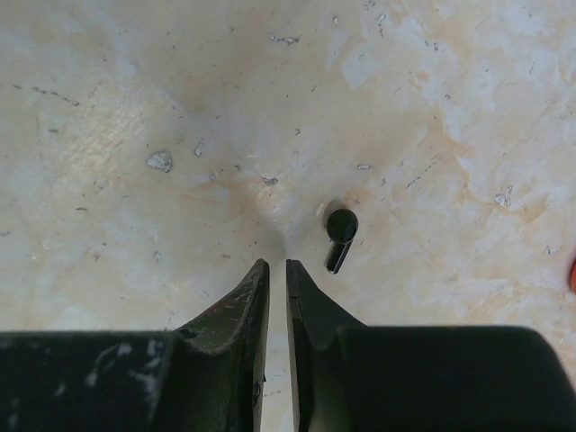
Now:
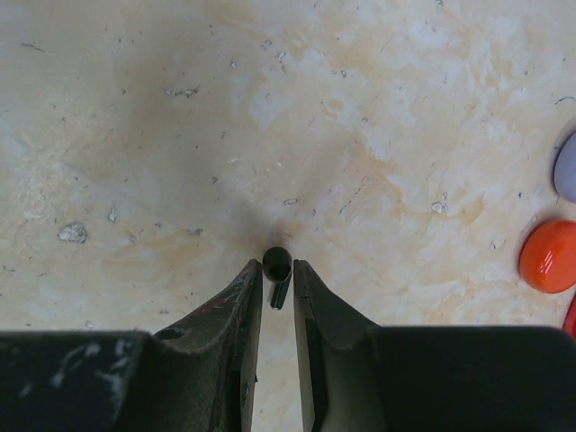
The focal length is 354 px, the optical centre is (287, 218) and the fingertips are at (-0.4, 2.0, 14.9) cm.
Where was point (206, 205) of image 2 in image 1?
[285, 156]
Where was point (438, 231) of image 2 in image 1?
[497, 225]
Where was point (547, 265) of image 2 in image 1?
out of view
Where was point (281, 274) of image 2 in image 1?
[346, 235]
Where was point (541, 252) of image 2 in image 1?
out of view
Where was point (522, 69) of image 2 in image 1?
out of view
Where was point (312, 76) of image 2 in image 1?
[406, 44]
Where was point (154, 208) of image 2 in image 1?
[237, 150]
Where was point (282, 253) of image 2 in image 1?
[349, 216]
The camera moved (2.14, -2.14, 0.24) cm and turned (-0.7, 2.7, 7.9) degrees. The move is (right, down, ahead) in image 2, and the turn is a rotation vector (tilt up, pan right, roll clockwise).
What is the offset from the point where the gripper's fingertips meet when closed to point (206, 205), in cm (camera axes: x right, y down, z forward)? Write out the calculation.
Match in image 1: (285, 156)
Lens distortion: small
Without the rotation = (285, 156) rotated by (0.7, -2.7, -7.9) degrees = (259, 153)
Disparity in x = 259 - 206 = 53 px
Pixels from centre = 259 - 287 = -28 px
Depth = (focal length · move right - pixels from centre · move ahead) / disparity = (354 · 2.14 - (-28) · 0.24) / 53 = (757.56 - (-6.72)) / 53 = 764.28 / 53 = 14.4 cm
Right of the camera = (x - centre x) · depth / focal length = (206 - 287) · 14.4 / 354 = -3.3 cm
Down from the camera = (y - centre y) · depth / focal length = (205 - 218) · 14.4 / 354 = -0.5 cm
From the fingertips = (right, down, depth) - fingertips = (-3.3, -0.5, 14.4) - (-0.4, 2.0, 14.9) = (-2.9, -2.5, -0.5) cm
Between the fingers? no
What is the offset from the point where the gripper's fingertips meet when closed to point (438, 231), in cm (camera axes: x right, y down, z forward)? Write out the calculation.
Match in image 1: (497, 225)
Lens distortion: small
Without the rotation = (497, 225) rotated by (0.7, -2.7, -7.9) degrees = (474, 194)
Disparity in y = 194 - 231 = -37 px
Pixels from centre = 194 - 218 = -24 px
Depth = (focal length · move down - pixels from centre · move ahead) / disparity = (354 · (-2.14) - (-24) · 0.24) / (-37) = (-757.56 - (-5.76)) / (-37) = -751.8 / (-37) = 20.3 cm
Right of the camera = (x - centre x) · depth / focal length = (438 - 287) · 20.3 / 354 = 8.7 cm
Down from the camera = (y - centre y) · depth / focal length = (231 - 218) · 20.3 / 354 = 0.7 cm
From the fingertips = (right, down, depth) - fingertips = (8.7, 0.7, 20.3) - (-0.4, 2.0, 14.9) = (9.1, -1.3, 5.4) cm
Between the fingers? no
